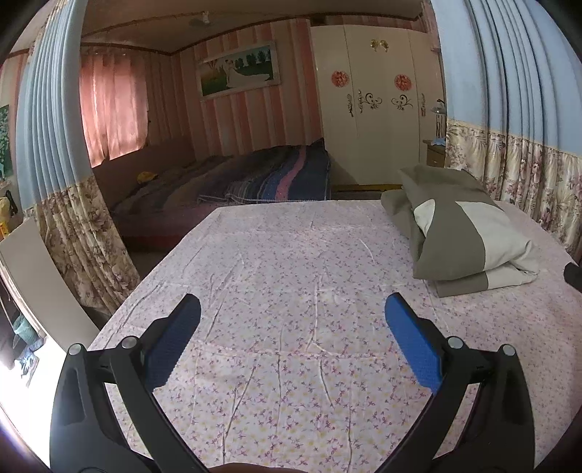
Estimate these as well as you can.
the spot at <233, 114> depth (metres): 3.07
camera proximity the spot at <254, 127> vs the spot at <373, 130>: spot at <373, 130>
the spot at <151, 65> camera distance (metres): 2.16
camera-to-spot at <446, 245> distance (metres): 0.27
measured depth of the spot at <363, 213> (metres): 0.55
